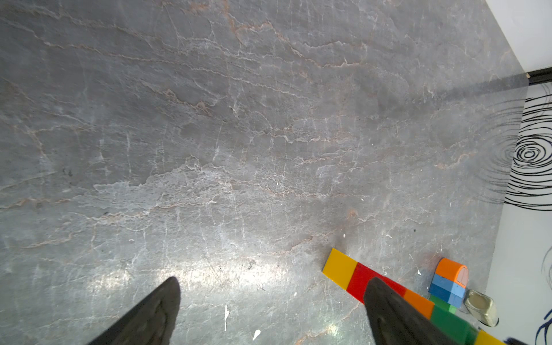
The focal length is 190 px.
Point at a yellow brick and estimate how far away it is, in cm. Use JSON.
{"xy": [340, 266], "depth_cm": 22.6}
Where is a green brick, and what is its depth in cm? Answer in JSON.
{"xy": [457, 325], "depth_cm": 12.7}
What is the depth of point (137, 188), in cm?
14.4
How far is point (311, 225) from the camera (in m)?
0.226
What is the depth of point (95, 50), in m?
0.126
